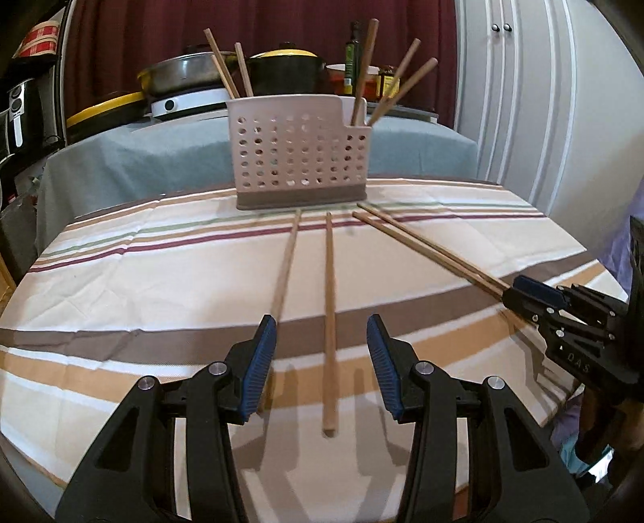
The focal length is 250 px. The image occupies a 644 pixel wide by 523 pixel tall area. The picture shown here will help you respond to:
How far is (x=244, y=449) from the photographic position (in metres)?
0.098

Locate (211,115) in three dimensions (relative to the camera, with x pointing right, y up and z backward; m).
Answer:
(-0.279, 0.365, -0.500)

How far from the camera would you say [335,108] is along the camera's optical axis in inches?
10.17

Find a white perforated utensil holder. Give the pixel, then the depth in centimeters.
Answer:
(299, 157), 29.0 centimeters

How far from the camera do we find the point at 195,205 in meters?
0.334

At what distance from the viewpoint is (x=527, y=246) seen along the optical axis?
0.886 feet

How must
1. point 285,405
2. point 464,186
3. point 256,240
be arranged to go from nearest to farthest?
point 285,405 < point 256,240 < point 464,186

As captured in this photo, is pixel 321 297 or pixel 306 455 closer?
pixel 306 455

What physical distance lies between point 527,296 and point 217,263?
0.914ft

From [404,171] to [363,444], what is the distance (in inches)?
23.93

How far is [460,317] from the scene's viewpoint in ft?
0.575

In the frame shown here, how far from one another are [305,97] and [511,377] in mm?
337

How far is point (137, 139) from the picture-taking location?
1.362 ft

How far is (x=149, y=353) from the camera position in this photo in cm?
13.7

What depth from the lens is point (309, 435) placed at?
0.108 meters

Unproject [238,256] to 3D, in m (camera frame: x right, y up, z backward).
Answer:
(-0.083, 0.004, -0.233)

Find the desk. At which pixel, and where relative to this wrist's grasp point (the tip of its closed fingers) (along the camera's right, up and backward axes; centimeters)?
(121, 289), offset (-19.8, 0.6, -5.4)

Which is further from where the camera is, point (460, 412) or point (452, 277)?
point (452, 277)

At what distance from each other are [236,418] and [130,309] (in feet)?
0.576
